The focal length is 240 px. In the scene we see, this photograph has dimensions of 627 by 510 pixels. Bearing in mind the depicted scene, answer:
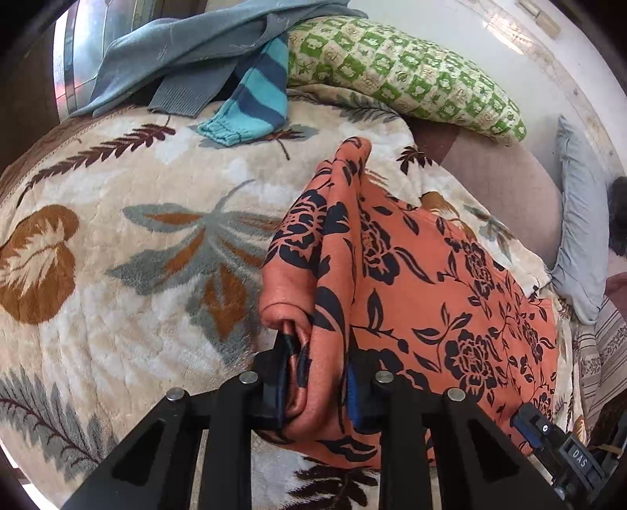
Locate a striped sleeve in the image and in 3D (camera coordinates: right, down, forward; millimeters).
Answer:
(250, 90), at (-88, -256, 265)

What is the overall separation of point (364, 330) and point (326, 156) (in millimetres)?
220

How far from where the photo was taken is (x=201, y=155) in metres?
0.22

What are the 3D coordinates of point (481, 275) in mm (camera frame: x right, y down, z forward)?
(207, 7, 242)

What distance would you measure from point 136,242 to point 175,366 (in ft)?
0.33

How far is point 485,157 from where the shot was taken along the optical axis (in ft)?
1.27

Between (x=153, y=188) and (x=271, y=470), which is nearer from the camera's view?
(x=271, y=470)

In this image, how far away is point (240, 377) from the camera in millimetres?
76

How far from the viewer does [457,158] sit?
1.362 ft

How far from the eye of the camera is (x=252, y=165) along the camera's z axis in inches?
8.83

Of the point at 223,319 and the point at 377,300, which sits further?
the point at 377,300

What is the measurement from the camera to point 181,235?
163mm

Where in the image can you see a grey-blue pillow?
(580, 235)

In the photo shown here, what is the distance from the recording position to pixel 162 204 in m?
0.17

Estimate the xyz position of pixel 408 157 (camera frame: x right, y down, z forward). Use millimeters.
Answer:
(151, -179, 330)

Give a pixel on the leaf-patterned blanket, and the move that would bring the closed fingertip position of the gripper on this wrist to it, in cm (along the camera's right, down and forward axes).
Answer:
(117, 243), offset (-15.0, -5.5, 0.9)

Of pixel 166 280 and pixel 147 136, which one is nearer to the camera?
pixel 166 280

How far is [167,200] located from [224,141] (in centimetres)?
10.4

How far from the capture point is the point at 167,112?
0.23 meters

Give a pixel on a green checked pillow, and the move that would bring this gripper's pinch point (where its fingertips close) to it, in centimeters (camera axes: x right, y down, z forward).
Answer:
[411,74], offset (16.9, -36.9, 15.1)

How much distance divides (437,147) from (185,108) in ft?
1.58
